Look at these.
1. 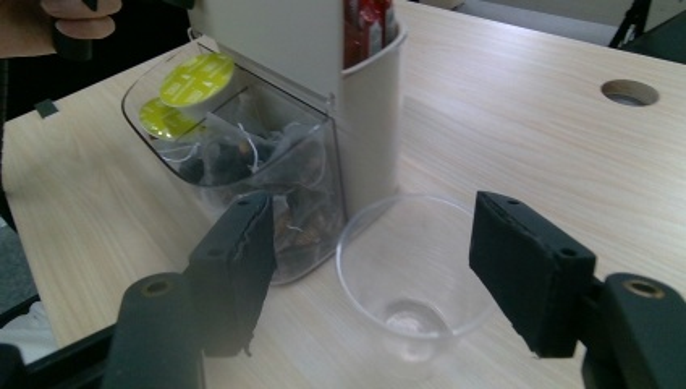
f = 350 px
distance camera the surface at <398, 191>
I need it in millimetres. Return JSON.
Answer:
{"estimate_mm": 299}
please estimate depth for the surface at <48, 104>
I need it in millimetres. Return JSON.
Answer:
{"estimate_mm": 475}
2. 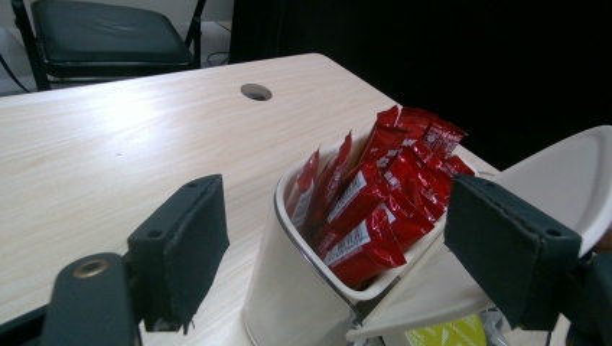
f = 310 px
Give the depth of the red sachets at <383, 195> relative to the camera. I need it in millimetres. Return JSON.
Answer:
{"estimate_mm": 151}
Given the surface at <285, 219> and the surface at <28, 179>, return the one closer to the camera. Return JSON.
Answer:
{"estimate": "surface at <285, 219>"}
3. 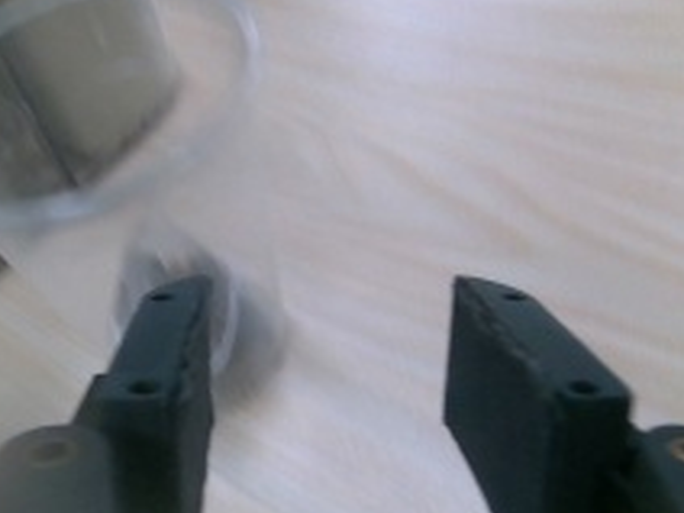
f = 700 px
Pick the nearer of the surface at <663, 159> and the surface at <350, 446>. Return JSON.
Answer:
{"estimate": "surface at <350, 446>"}
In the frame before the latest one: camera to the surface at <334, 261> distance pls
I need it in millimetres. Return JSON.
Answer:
{"estimate_mm": 154}
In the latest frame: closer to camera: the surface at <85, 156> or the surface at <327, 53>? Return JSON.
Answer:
{"estimate": "surface at <85, 156>"}
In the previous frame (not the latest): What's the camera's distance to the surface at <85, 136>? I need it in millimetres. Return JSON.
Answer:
{"estimate_mm": 325}
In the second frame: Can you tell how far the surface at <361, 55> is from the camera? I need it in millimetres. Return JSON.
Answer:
{"estimate_mm": 1090}
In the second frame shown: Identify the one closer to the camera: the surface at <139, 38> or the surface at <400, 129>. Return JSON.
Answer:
{"estimate": "surface at <400, 129>"}
